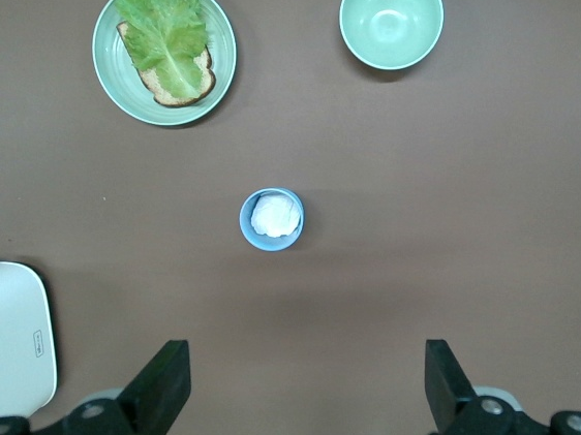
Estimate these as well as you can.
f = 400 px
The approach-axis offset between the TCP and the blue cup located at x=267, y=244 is fifteen inches.
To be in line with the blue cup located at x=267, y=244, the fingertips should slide three inches to the left.
